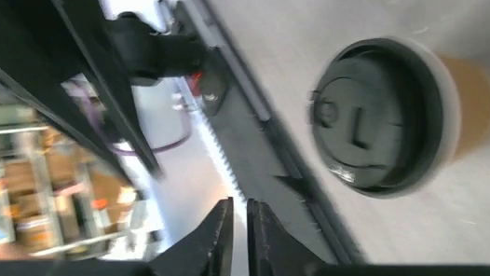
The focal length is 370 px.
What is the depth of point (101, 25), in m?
0.201
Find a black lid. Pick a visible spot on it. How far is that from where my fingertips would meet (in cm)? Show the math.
Where the fingertips would meet: pixel (241, 207), depth ~ 14.9 cm
Black lid: pixel (375, 112), depth ~ 18.5 cm
Forward = object depth - fingertip depth = 18.5 - 14.9 = 3.6 cm
Right of the fingertips ~ 6.8 cm
Down from the fingertips ~ -4.4 cm
Total distance = sqrt(forward**2 + right**2 + down**2) = sqrt(3.6**2 + 6.8**2 + (-4.4)**2) = 8.9 cm
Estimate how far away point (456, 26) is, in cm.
24.7
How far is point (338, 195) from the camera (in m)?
0.368
